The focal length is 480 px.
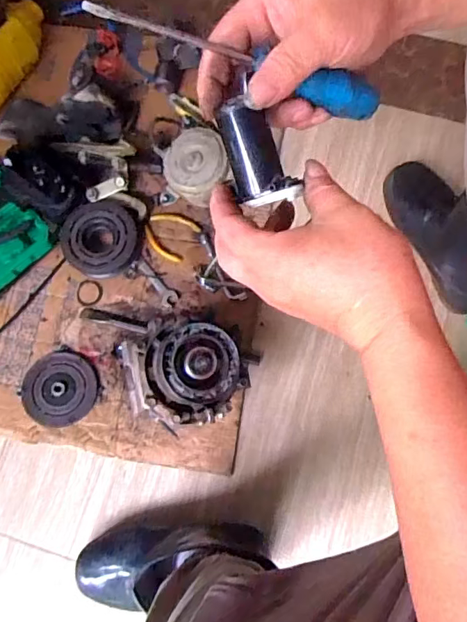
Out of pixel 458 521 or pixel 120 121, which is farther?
pixel 120 121

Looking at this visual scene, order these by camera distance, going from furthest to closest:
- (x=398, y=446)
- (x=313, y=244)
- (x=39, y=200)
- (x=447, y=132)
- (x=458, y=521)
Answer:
(x=447, y=132)
(x=39, y=200)
(x=313, y=244)
(x=398, y=446)
(x=458, y=521)

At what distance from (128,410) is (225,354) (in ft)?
0.775

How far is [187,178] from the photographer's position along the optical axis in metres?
0.692

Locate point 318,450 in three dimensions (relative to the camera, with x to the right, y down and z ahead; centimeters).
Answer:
(12.0, 19.7, 67.5)

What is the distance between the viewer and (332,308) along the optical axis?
0.828ft

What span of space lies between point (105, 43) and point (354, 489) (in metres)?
0.822

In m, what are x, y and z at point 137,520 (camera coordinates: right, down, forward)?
(-0.132, 0.290, 0.657)

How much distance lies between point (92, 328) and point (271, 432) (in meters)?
0.309

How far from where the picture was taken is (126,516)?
2.181ft

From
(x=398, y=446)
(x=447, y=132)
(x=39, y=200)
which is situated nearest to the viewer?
(x=398, y=446)

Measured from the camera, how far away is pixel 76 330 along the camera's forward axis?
71.9 cm

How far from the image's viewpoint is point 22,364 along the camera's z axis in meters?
0.710

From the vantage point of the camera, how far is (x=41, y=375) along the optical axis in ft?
2.264

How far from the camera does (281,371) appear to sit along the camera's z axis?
27.35 inches

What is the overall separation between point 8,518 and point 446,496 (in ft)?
2.176

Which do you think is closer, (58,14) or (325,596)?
(325,596)

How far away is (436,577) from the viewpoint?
19.8 centimetres

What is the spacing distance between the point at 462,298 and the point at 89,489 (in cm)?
59.0

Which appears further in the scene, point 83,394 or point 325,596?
point 83,394

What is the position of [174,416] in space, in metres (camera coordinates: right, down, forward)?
(-0.067, 0.119, 0.536)

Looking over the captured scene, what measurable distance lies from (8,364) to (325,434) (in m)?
0.476

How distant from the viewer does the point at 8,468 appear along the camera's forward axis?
695 mm
